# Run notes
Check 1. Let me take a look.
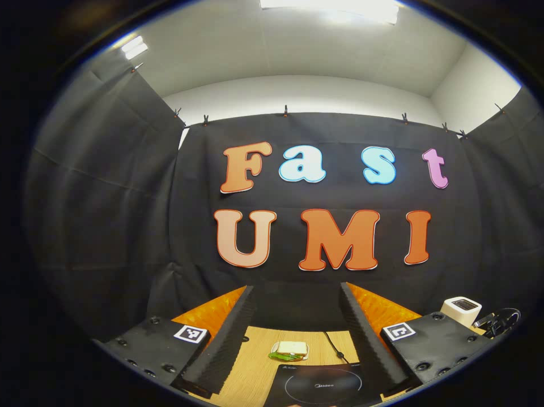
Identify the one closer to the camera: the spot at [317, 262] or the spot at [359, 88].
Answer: the spot at [317, 262]
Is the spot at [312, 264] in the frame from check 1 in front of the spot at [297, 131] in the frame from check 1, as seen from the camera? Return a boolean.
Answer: true
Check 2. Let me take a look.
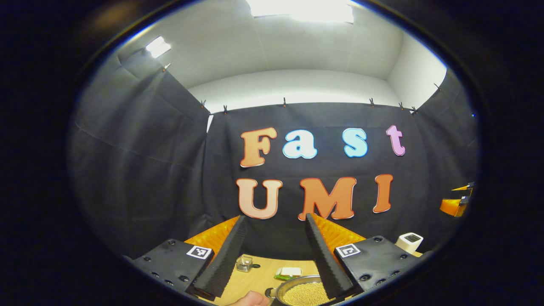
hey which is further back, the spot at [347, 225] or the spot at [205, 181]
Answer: the spot at [205, 181]
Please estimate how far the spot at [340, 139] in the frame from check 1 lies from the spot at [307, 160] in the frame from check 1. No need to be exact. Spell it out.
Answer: eight inches
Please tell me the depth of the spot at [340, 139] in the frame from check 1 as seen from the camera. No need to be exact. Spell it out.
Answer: thirty-one inches
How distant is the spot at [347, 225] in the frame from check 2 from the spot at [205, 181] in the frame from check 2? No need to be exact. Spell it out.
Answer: thirty-one inches
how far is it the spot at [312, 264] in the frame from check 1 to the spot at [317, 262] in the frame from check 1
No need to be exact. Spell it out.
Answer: one inch
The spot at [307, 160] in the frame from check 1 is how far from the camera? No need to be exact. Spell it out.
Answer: thirty-one inches
